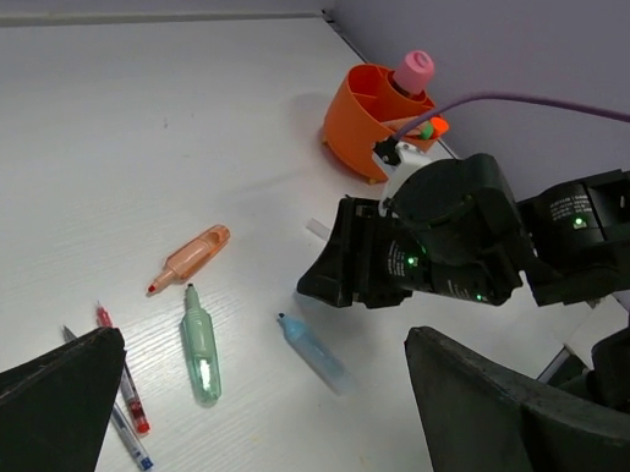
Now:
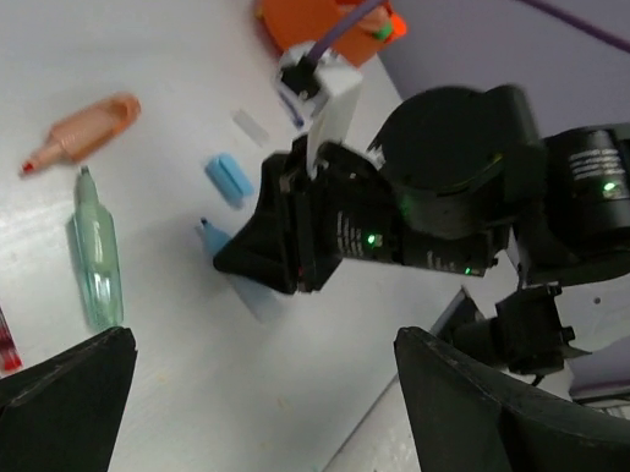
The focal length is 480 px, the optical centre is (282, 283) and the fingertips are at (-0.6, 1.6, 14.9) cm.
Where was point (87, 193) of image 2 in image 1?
[192, 301]
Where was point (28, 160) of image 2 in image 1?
[152, 284]
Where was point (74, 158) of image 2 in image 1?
[182, 278]
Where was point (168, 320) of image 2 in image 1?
[257, 393]
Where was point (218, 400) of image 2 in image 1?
[303, 458]
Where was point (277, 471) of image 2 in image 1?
out of view
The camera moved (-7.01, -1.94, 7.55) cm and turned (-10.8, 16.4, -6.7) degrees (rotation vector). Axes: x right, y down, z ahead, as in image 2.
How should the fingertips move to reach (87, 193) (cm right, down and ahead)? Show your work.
Same point in image 1: (192, 301)
Lens distortion: small
Corrected for the turn = (192, 301) rotated by (10.8, -16.4, 6.7) degrees = (39, 186)
Shift in x = 39 - 87 = -48 px
Pixels from centre = 39 - 282 = -243 px
Depth = (focal length * move right - pixels from centre * move ahead) / shift = (480 * (-7.01) - (-243) * 7.55) / (-48) = (-3364.8 - (-1834.65)) / (-48) = -1530.15 / (-48) = 31.9 cm
Right of the camera = (x - centre x) * depth / focal length = (87 - 282) * 31.9 / 480 = -13.0 cm
Down from the camera = (y - centre y) * depth / focal length = (193 - 283) * 31.9 / 480 = -6.0 cm
Offset = (right, down, depth) - fingertips = (-13.0, -6.0, 31.9) - (-0.6, 1.6, 14.9) = (-12.4, -7.6, 17.0) cm
If I closed now, would that point be between the fingertips? no
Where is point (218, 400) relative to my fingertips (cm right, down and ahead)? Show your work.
Same point in image 1: (303, 458)
Lens distortion: small
Corrected for the turn = (303, 458) rotated by (10.8, -16.4, 6.7) degrees = (150, 358)
Shift in x = 150 - 218 = -68 px
Pixels from centre = 150 - 282 = -132 px
Depth = (focal length * move right - pixels from centre * move ahead) / shift = (480 * (-7.01) - (-132) * 7.55) / (-68) = (-3364.8 - (-996.6)) / (-68) = -2368.2 / (-68) = 34.8 cm
Right of the camera = (x - centre x) * depth / focal length = (218 - 282) * 34.8 / 480 = -4.6 cm
Down from the camera = (y - centre y) * depth / focal length = (400 - 283) * 34.8 / 480 = 8.5 cm
Offset = (right, down, depth) - fingertips = (-4.6, 8.5, 34.8) - (-0.6, 1.6, 14.9) = (-4.0, 6.9, 19.9) cm
If I closed now, would that point be between the fingertips? no
